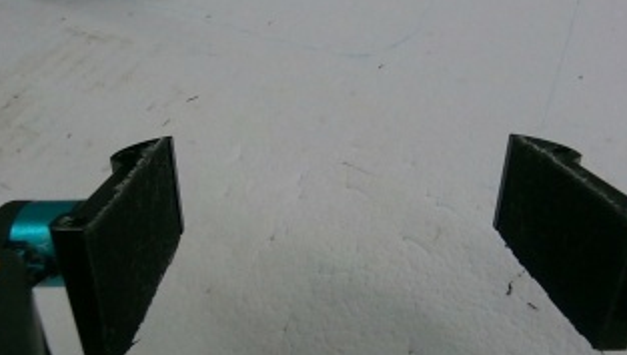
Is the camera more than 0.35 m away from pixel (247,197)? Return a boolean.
False

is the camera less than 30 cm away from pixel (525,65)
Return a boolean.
True

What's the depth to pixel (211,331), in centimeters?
About 13.1 cm.

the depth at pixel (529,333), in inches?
About 5.0 in.

